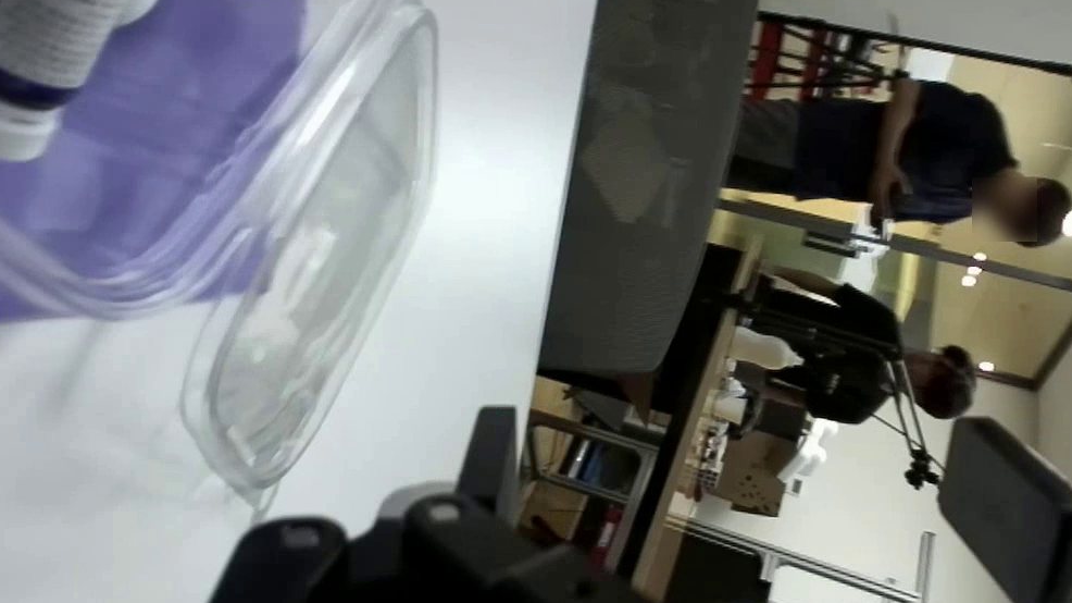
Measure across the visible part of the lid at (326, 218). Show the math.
Physical size ≈ 20.7 cm
Endpoints: (209, 462), (427, 12)
Size in the image = √((427 − 209)² + (462 − 12)²) = 500 px
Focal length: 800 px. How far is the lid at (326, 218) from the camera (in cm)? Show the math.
Depth = focal length × physical size ÷ size in the image = 800 × 20.7 ÷ 500 = 33.1 cm
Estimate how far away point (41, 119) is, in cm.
17.0
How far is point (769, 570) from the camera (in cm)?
296.7
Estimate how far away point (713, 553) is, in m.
3.016
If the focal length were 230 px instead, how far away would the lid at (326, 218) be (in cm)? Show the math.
Depth = focal length × physical size ÷ size in the image = 230 × 20.7 ÷ 500 = 9.5 cm
